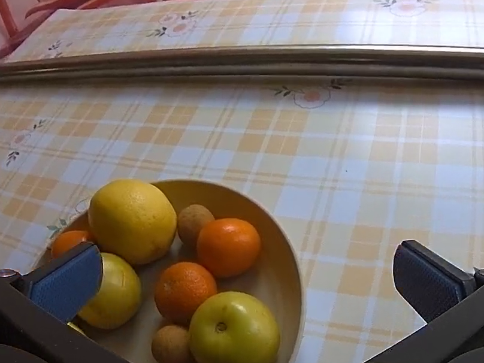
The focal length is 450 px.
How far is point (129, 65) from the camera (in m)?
0.460
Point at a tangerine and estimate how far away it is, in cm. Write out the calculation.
Pixel: (227, 244)
Opposite edges: (196, 251), (261, 243)
Size in pixels = sqrt((261 - 196)^2 + (251 - 243)^2) = 65 px
Real size ≈ 3.9 cm
Distance from the camera = focal length * real size / size in pixels = 450 * 3.9 / 65 = 27.0 cm
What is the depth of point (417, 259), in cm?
11.7
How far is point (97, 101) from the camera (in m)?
0.462
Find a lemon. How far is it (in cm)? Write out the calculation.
Pixel: (130, 214)
Opposite edges: (132, 180), (132, 264)
Size in pixels = 264 - 180 = 84 px
Real size ≈ 5.4 cm
Distance from the camera = focal length * real size / size in pixels = 450 * 5.4 / 84 = 28.9 cm
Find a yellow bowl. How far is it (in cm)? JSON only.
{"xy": [274, 280], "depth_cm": 25.2}
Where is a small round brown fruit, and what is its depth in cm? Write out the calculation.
Pixel: (194, 217)
Opposite edges: (180, 239), (202, 206)
Size in pixels = sqrt((202 - 180)^2 + (239 - 206)^2) = 40 px
Real size ≈ 2.6 cm
Distance from the camera = focal length * real size / size in pixels = 450 * 2.6 / 40 = 29.2 cm
